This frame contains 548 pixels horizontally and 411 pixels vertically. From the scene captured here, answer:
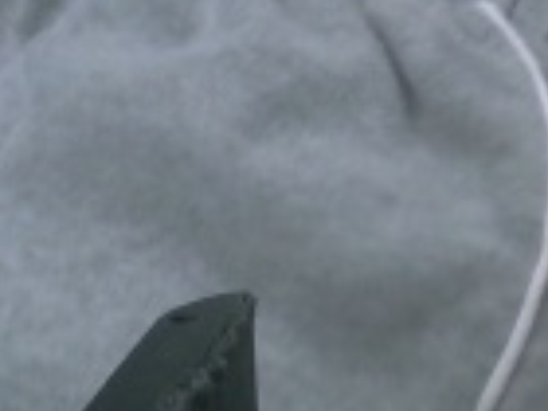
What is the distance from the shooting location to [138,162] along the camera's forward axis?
17.9cm

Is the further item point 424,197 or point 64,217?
point 64,217

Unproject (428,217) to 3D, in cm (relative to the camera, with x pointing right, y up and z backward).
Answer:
(2.8, -0.2, -15.2)

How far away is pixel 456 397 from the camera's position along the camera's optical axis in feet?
0.464

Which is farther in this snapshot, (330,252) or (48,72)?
(48,72)

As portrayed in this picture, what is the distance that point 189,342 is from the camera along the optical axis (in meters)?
0.085

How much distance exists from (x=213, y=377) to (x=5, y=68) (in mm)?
158

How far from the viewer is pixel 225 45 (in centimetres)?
18.2

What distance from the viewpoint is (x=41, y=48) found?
8.32 inches

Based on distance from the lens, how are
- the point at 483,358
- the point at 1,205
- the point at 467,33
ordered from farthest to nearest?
the point at 1,205 → the point at 467,33 → the point at 483,358

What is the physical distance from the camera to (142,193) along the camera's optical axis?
0.178 metres

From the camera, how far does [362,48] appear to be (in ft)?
0.560

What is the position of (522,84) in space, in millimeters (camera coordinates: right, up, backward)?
(46, 23, -156)

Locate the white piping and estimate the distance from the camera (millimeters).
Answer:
(491,393), 139 millimeters

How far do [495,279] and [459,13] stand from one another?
5.8 cm

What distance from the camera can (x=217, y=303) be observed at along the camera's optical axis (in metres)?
0.093

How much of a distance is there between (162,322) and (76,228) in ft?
0.322
